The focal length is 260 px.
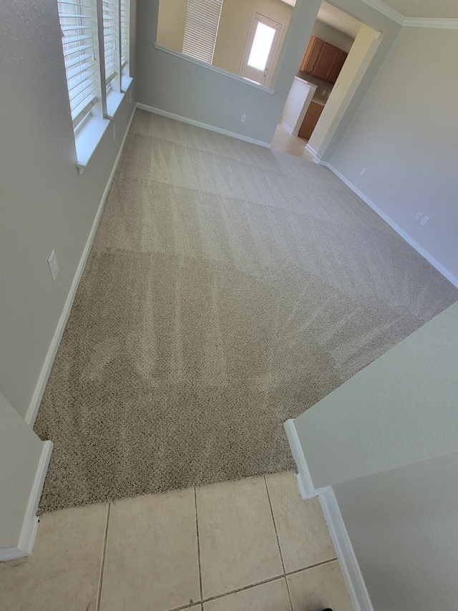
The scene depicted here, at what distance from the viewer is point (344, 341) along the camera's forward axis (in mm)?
1767

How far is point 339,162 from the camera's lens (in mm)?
4785

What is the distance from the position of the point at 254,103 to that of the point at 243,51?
10.9 ft

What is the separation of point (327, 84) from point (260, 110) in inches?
152

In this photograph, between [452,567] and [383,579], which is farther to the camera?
[383,579]

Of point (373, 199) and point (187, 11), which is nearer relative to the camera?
point (373, 199)

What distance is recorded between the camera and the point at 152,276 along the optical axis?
5.47 ft

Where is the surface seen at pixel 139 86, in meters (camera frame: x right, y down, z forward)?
(-1.27, -3.09, 3.73)

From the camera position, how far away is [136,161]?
272cm

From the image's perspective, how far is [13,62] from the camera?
71cm

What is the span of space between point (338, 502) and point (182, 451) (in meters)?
0.63

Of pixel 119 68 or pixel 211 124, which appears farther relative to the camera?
pixel 211 124

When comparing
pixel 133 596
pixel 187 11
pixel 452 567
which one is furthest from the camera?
pixel 187 11

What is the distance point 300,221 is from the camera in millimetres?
2887

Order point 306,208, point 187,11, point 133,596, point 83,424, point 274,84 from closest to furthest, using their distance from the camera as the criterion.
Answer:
point 133,596
point 83,424
point 306,208
point 274,84
point 187,11

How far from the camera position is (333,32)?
595cm

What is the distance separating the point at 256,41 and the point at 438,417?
8.26 meters

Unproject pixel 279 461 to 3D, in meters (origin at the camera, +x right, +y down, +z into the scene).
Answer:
(0.22, 0.67, 1.13)

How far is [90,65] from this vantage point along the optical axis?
1.52 meters

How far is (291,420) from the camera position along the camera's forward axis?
1223mm

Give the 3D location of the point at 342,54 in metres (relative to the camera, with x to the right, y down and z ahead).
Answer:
(2.61, -5.77, 6.07)

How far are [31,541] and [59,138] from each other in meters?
1.39

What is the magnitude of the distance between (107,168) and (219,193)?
3.63 feet
